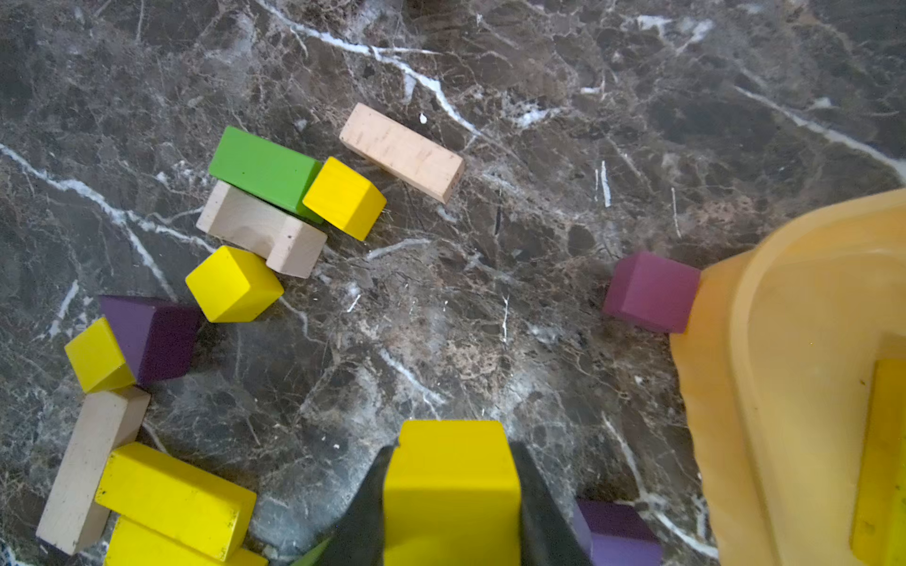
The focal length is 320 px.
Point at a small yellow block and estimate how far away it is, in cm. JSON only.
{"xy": [344, 197], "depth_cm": 17.4}
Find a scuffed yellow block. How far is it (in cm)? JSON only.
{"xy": [92, 350], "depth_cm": 18.1}
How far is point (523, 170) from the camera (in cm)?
19.5
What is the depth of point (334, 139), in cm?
21.0
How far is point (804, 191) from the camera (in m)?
0.177
